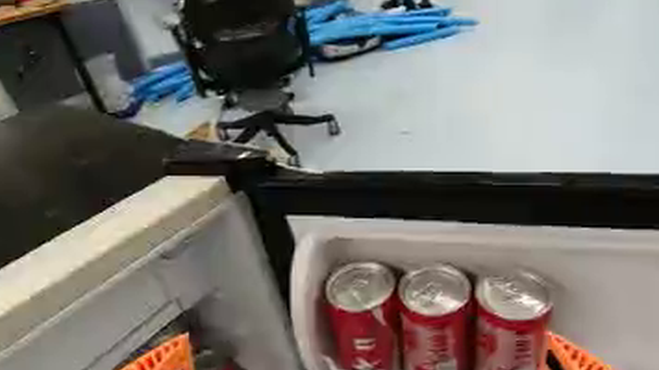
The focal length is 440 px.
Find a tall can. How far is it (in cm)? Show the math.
Pixel: (437, 291)
Endpoints: (402, 324), (469, 324)
Apparent span = 469 − 402 = 67 px
Physical span ≈ 5.0 cm
Depth = focal length × physical span / apparent span = 440 × 5.0 / 67 = 32.8 cm
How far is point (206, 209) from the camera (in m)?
0.351
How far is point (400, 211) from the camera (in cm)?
32.8
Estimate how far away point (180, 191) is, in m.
0.343
